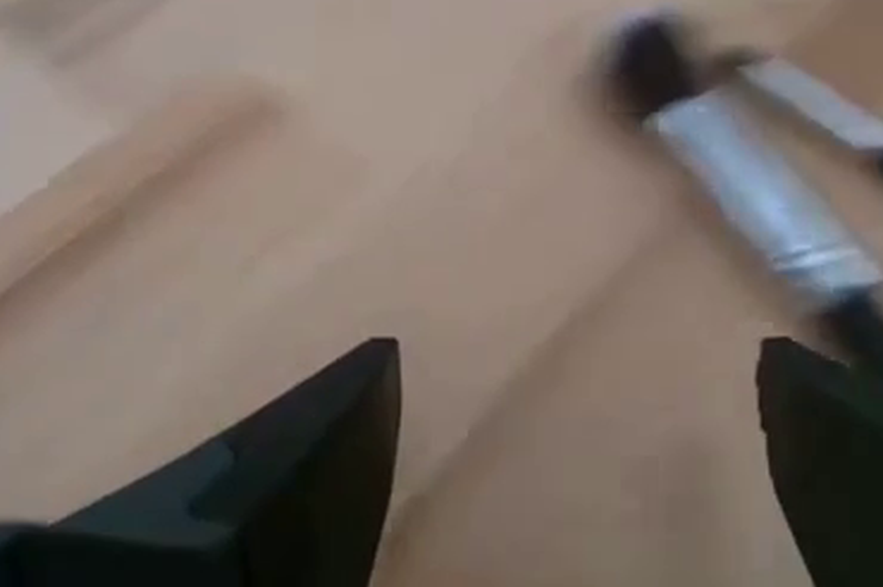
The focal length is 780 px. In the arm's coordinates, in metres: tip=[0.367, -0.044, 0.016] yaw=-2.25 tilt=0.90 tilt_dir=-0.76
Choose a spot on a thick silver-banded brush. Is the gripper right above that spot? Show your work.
Thick silver-banded brush: pixel (757, 199)
Going straight down, the gripper lands at: (560, 428)
Offset right in the image ≈ 0.040 m
Offset up in the image ≈ 0.045 m
Image right, in the arm's axes = (cos(yaw), sin(yaw)) = (cos(-2.25), sin(-2.25)) = (-0.628, -0.778)
Image up, in the arm's axes = (-sin(yaw), cos(yaw)) = (0.778, -0.628)
Move = offset right · image right + offset up · image up = 0.040 · (-0.628, -0.778) + 0.045 · (0.778, -0.628) = (0.010, -0.059) m
Target = tip + move = (0.367, -0.044) + (0.010, -0.059) = (0.377, -0.103) m
Length of the move = √(0.010² + (-0.059)²) = 0.060 m
Lined up (within 0.02 m)? 0.060 ≥ 0.02, so no
